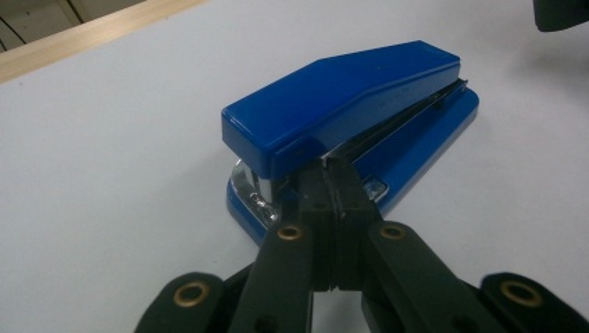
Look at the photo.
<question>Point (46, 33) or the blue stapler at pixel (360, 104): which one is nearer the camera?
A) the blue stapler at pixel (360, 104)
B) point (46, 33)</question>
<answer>A) the blue stapler at pixel (360, 104)</answer>
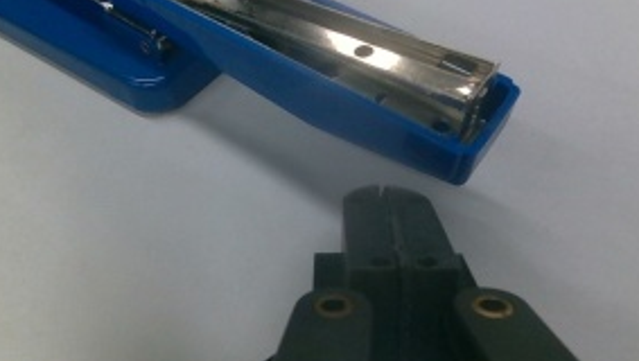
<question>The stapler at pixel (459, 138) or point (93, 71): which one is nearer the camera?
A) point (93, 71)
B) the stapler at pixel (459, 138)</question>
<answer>B) the stapler at pixel (459, 138)</answer>
